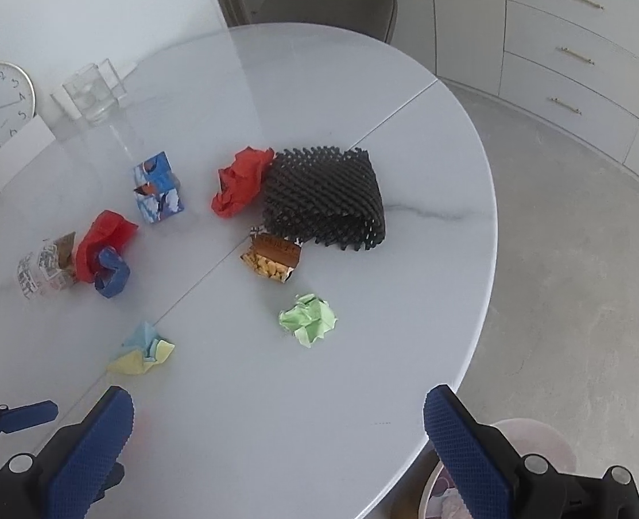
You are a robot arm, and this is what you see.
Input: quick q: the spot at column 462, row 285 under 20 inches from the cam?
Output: Yes
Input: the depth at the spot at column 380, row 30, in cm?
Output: Relative to the camera, the spot at column 380, row 30 sits at a depth of 61 centimetres.
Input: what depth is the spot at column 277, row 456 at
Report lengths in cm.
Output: The estimated depth of the spot at column 277, row 456 from the camera is 23 centimetres.
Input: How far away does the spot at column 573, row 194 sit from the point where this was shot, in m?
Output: In camera coordinates, the spot at column 573, row 194 has a depth of 1.28 metres.
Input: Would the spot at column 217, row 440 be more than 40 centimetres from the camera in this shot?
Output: No
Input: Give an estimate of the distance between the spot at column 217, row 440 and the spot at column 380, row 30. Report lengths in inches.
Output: The spot at column 380, row 30 lies at a distance from the spot at column 217, row 440 of about 29 inches.
